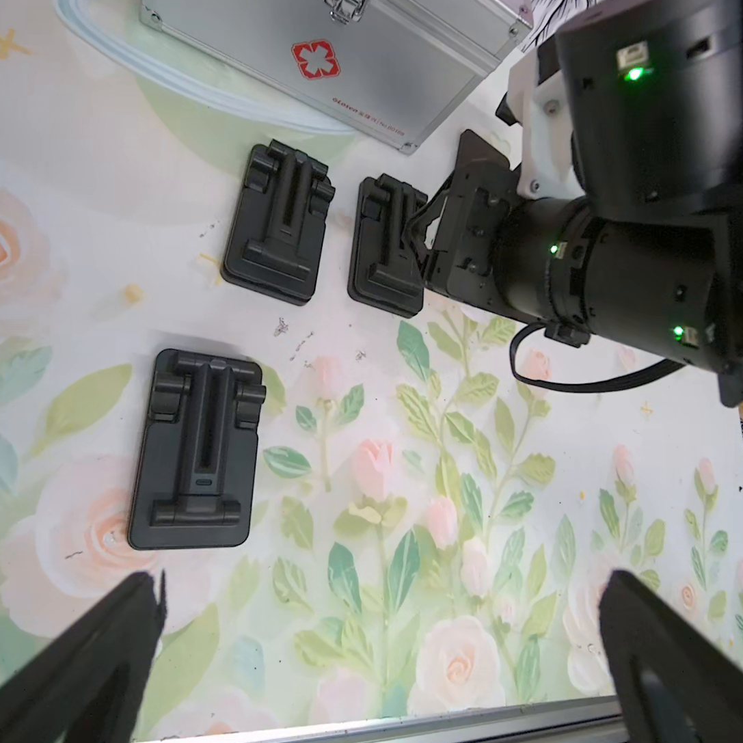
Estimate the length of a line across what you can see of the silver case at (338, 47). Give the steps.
Physical span ≈ 24.5 cm
Endpoints: (199, 47), (512, 47)
Span in pixels = 512 - 199 = 313 px
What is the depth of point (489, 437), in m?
0.437
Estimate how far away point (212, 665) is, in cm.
27.9
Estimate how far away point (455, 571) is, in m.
0.383
